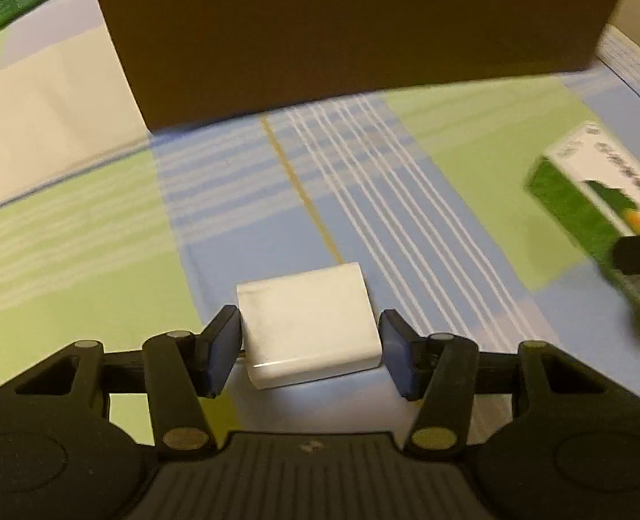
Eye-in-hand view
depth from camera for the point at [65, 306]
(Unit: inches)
7.4 inches.
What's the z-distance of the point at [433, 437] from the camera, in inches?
2.6 inches.
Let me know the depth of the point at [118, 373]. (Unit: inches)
3.6 inches.
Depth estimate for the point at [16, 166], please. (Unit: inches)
9.0 inches.
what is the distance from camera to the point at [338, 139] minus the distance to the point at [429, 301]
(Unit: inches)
1.8 inches.
